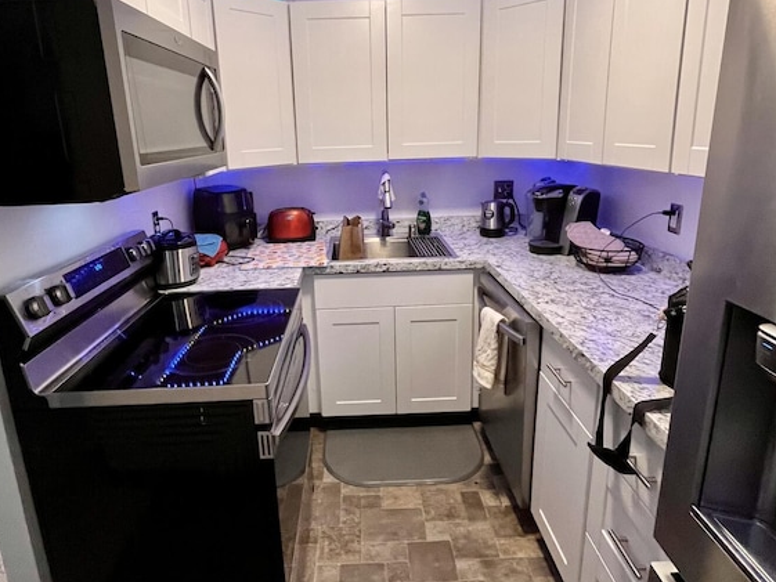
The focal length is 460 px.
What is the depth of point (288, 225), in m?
2.590
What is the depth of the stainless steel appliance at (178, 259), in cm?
185.9
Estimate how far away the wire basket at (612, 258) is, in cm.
188.6
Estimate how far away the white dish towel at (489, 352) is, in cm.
189.3
